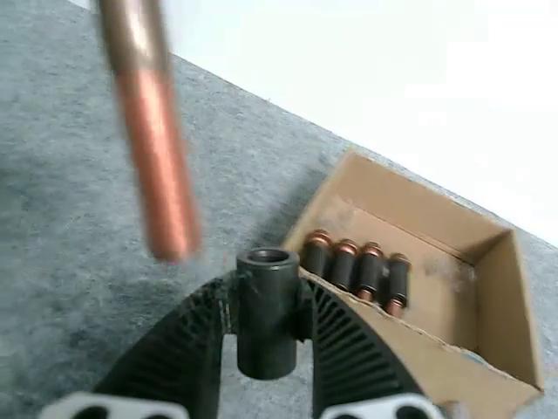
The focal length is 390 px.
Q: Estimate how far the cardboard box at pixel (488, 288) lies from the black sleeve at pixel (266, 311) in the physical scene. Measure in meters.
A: 0.247 meters
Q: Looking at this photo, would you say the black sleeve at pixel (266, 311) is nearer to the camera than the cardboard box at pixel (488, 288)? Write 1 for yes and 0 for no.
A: 1
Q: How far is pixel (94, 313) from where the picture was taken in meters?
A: 0.203 meters
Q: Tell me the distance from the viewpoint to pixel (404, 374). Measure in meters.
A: 0.084 meters
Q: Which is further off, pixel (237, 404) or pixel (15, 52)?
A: pixel (15, 52)
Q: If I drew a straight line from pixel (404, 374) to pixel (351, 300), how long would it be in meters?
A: 0.121 meters
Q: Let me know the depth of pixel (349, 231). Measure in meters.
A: 0.322 meters
